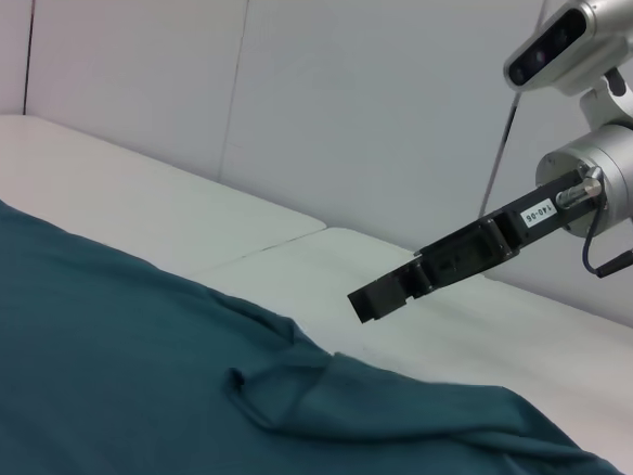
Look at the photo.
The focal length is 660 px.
(1) What is the distance between the camera and point (37, 78)?
Solution: around 107.7 cm
(2) How far is point (581, 268) beyond point (597, 196) as seen from the camera?
Solution: around 34.2 cm
(3) In this picture, how far from the camera is point (125, 205)?
Solution: around 76.6 cm
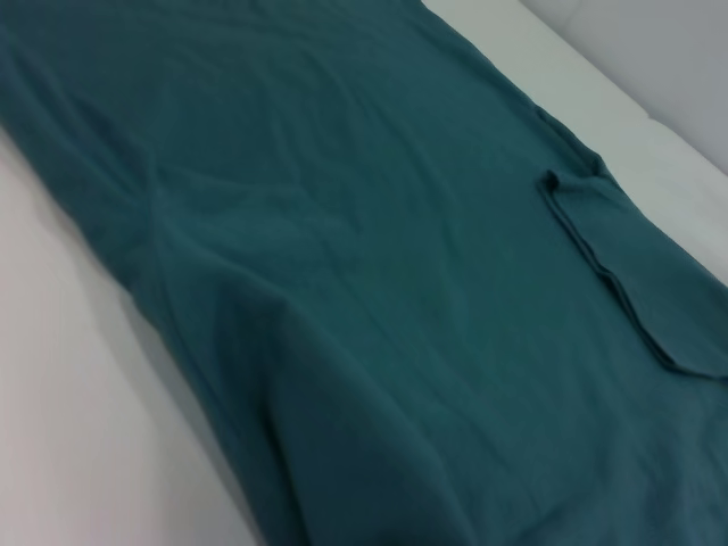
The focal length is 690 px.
(4) What is the distance between the camera and point (208, 182)?
Solution: around 31.1 cm
(5) How far is point (382, 203) beyond point (600, 447) as seen from the camera?
Solution: around 7.0 cm
(6) In this picture, how far from the camera is point (486, 427)?
Solution: around 28.1 cm
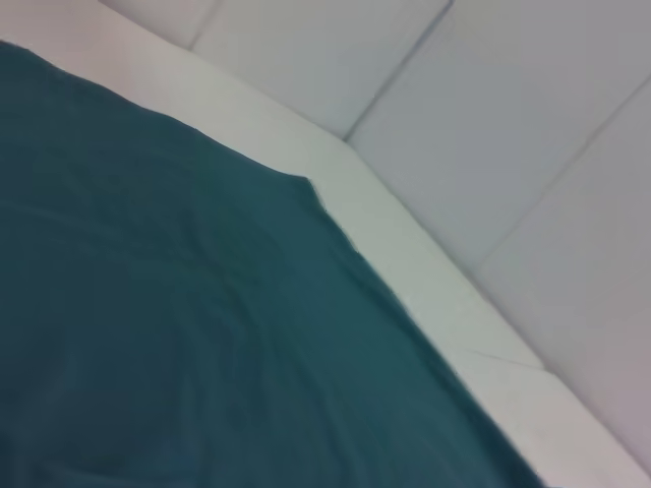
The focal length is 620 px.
(7) What is the distance between the camera and point (532, 127)?
Solution: around 98.0 cm
(8) How far is point (348, 135) beyond point (502, 111) as seen from the camera?
Solution: around 19.4 cm
(9) In this picture, how far from the camera is point (419, 20)?
Solution: around 111.7 cm
